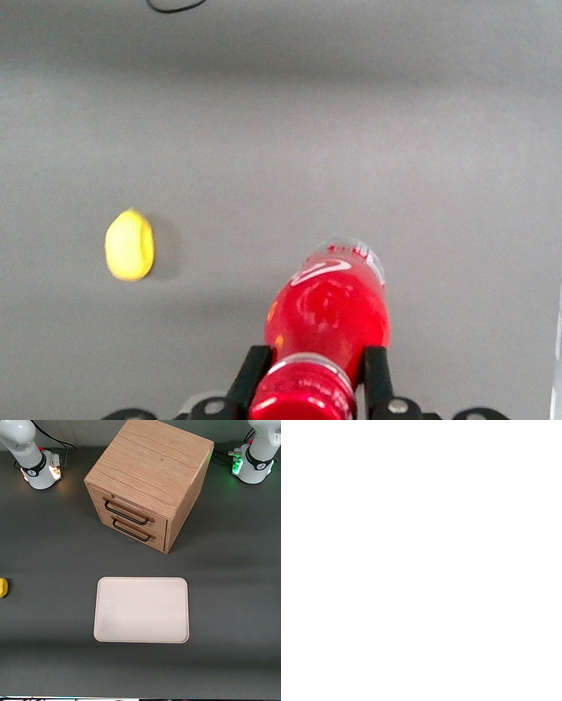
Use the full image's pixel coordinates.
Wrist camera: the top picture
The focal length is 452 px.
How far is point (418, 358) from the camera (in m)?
0.627
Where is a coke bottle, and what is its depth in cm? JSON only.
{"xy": [323, 334], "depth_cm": 15.1}
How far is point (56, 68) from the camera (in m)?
0.577
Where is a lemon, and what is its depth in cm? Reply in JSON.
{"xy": [130, 245], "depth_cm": 55.3}
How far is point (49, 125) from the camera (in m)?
0.583
